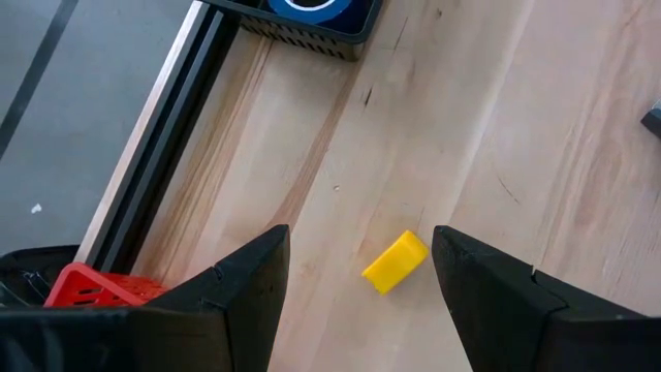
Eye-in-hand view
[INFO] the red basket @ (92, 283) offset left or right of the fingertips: 14.3 centimetres left
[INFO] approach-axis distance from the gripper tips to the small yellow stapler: 6.5 centimetres
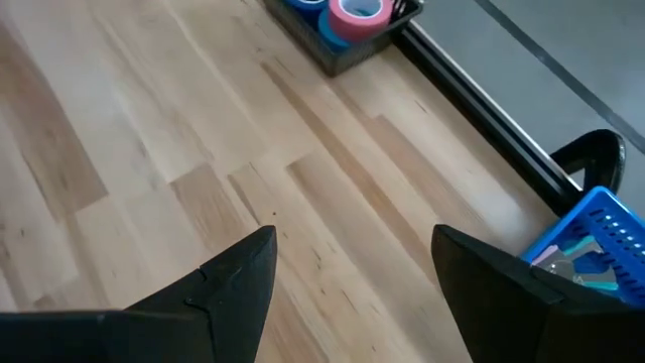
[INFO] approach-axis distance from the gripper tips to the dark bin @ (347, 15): 24.3 centimetres
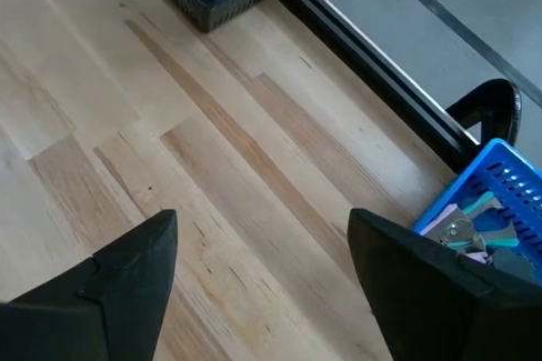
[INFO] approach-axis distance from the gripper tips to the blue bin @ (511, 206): 15.6 centimetres
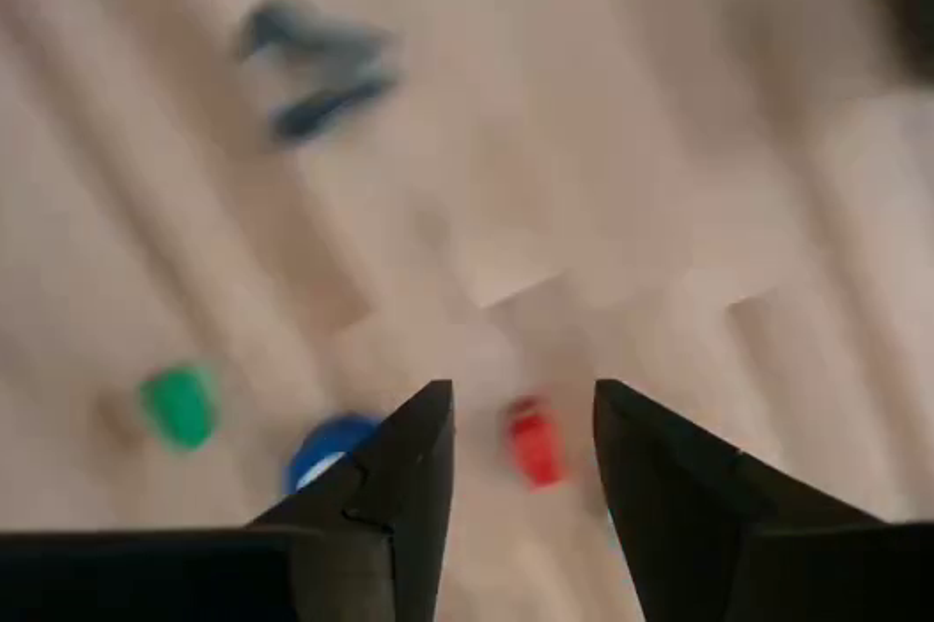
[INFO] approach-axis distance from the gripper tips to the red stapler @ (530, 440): 11.9 centimetres
